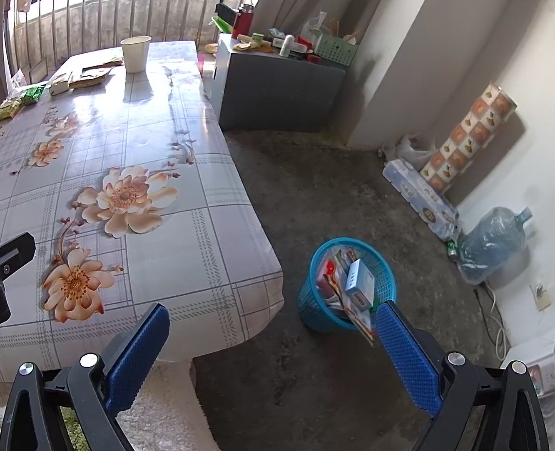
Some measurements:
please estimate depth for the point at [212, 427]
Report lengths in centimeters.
49.3 centimeters.
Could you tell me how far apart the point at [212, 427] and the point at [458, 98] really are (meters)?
1.903 meters.
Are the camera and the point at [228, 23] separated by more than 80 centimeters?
Yes.
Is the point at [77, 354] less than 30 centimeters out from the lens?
Yes.
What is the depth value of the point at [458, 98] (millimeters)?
1109 millimeters.
